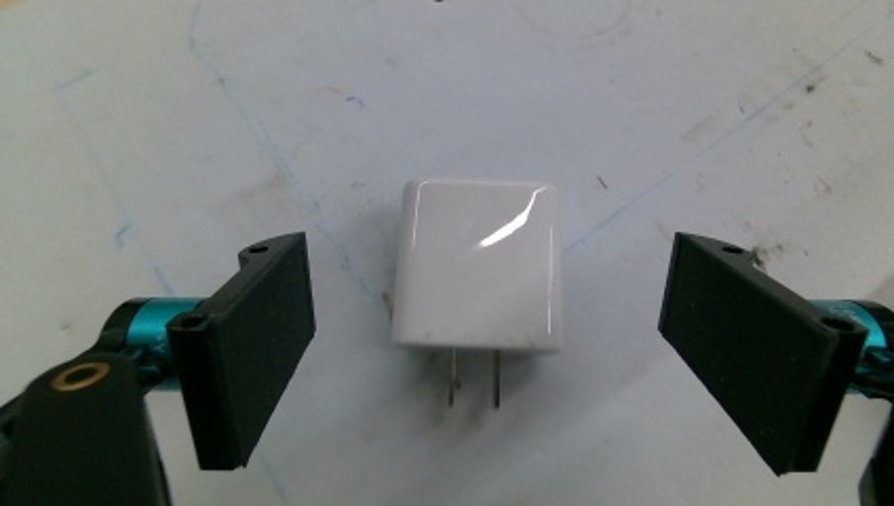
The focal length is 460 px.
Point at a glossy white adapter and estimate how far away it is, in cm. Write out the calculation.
Position in the image: (479, 262)
Edge pixels: (395, 293), (561, 293)
Size in the image = 561 - 395 = 166 px
Real size ≈ 4.6 cm
Distance from the camera = focal length * real size / size in the image = 460 * 4.6 / 166 = 12.7 cm
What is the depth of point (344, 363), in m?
0.15
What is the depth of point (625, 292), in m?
0.15
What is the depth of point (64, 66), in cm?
17.7
